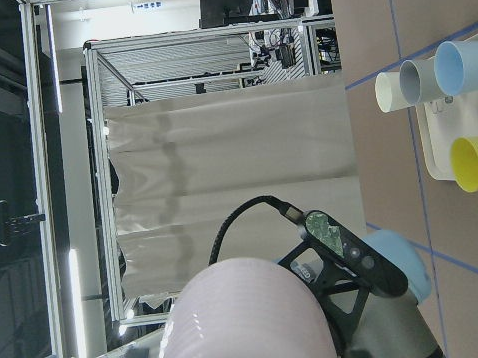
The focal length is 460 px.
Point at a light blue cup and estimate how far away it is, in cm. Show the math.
Location: (468, 67)
Edge pixels: (473, 41), (475, 90)
Apparent size = sqrt((475 - 473)^2 + (90 - 41)^2) = 49 px
Physical size ≈ 6.6 cm
Distance from the camera = focal length * physical size / apparent size = 460 * 6.6 / 49 = 62.0 cm
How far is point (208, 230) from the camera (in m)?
1.907
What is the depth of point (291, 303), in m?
0.302
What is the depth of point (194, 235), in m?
1.907
